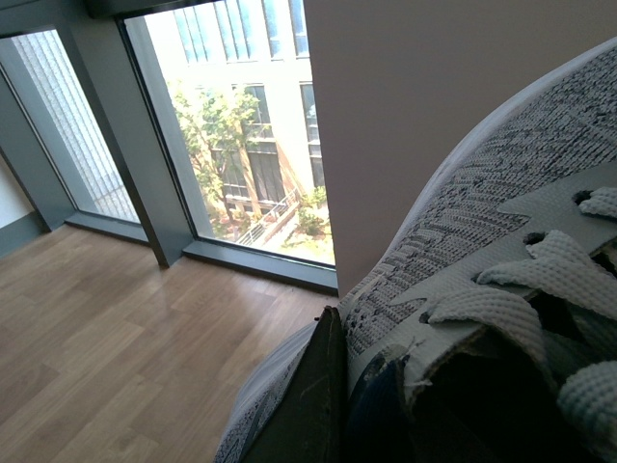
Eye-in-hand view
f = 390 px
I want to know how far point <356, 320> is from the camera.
~9.1 centimeters
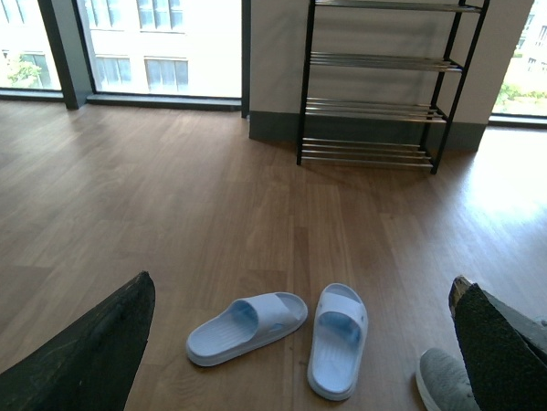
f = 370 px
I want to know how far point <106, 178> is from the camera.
~119.1 centimeters
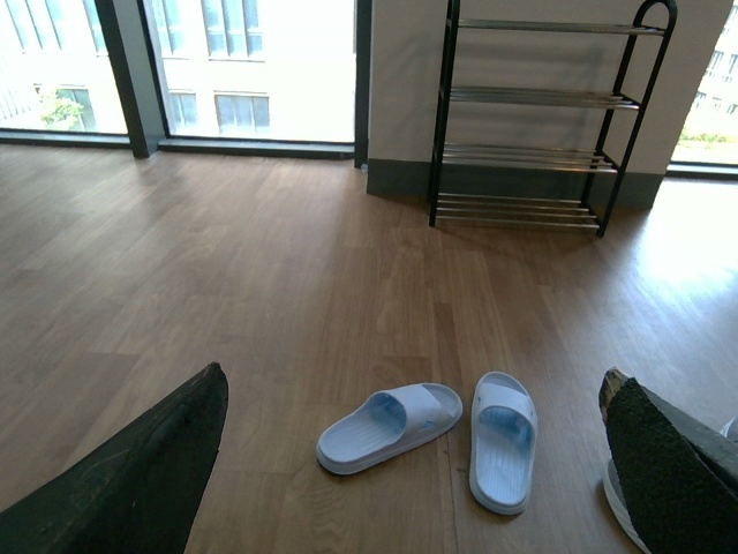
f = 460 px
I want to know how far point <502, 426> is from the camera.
~68.4 centimeters
